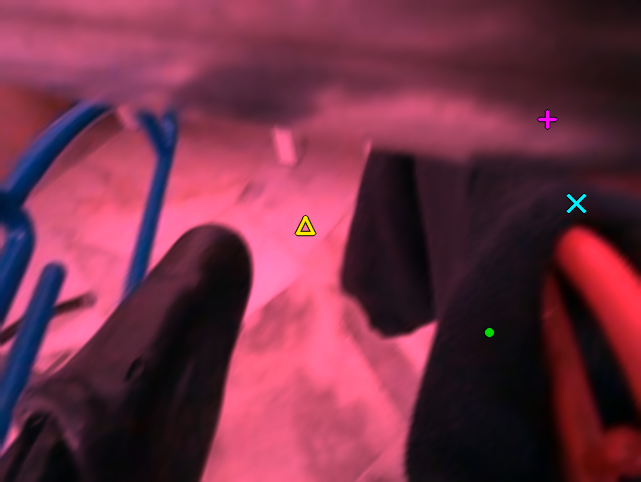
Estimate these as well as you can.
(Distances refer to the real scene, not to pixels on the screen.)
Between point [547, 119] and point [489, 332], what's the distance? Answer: 3.5 cm
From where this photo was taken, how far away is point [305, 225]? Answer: 104.6 cm
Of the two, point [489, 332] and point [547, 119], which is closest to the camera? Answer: point [547, 119]
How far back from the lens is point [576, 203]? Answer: 7.9 cm
